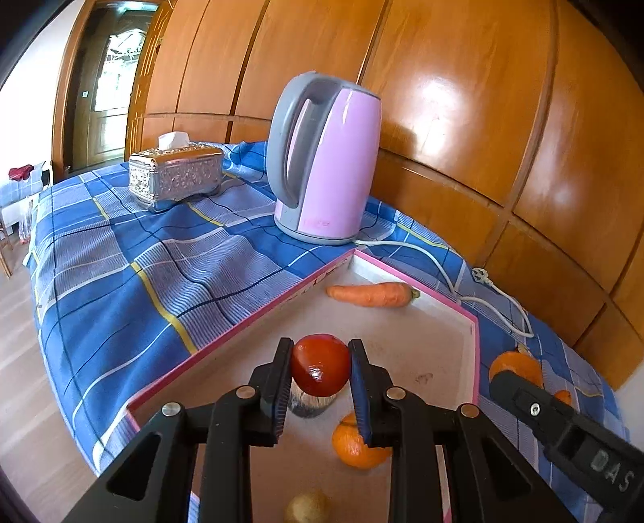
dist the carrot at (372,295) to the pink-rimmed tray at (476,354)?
13.1 cm
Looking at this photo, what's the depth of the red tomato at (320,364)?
10.4 cm
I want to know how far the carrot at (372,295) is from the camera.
26.4 cm
